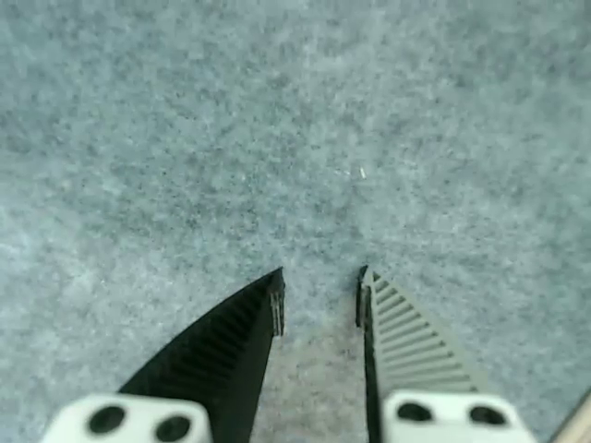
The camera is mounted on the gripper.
> Range to pixel (x=432, y=365)? Report lengths in cm.
The photo places pixel (x=432, y=365) at a depth of 8.5 cm.
> Measure how far pixel (x=98, y=153) and pixel (x=475, y=35) are from each other. Report lengths in cm.
The Euclidean distance from pixel (x=98, y=153) to pixel (x=475, y=35) measures 9.7 cm.
> Distance of pixel (x=320, y=108) from the lens? Report lengths in cm.
In camera coordinates, pixel (x=320, y=108) has a depth of 10.4 cm.
